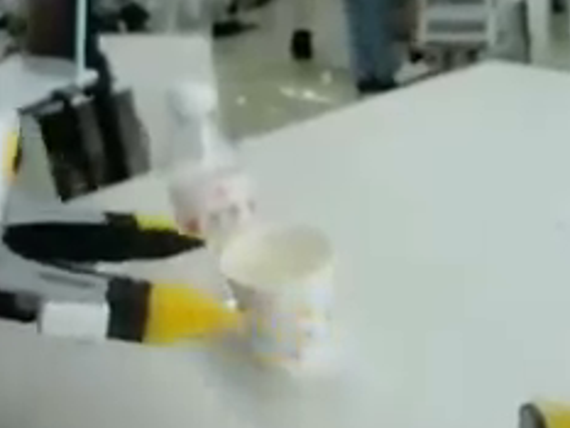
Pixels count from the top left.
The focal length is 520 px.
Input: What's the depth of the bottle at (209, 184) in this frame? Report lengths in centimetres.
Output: 36.0 cm
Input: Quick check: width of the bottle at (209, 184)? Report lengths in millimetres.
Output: 46 mm
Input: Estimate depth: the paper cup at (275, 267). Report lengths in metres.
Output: 0.324 m
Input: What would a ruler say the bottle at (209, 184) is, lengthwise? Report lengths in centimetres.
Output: 11.0 cm
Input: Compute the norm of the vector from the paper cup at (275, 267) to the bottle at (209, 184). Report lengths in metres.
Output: 0.077 m
